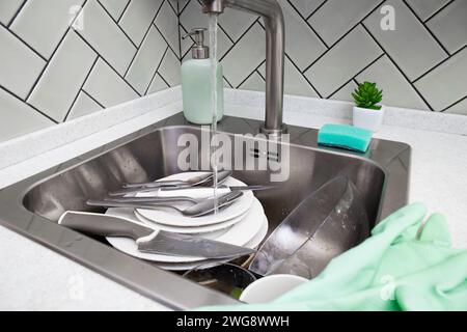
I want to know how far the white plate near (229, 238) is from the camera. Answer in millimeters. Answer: approx. 673mm
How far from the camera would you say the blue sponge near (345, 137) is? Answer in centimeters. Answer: approx. 78.4cm
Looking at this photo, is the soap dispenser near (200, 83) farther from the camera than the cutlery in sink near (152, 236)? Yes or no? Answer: yes
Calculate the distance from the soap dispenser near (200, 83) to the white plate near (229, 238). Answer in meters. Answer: approx. 0.348m
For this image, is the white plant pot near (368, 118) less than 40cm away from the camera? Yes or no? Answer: no
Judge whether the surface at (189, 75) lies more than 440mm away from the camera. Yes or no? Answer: yes
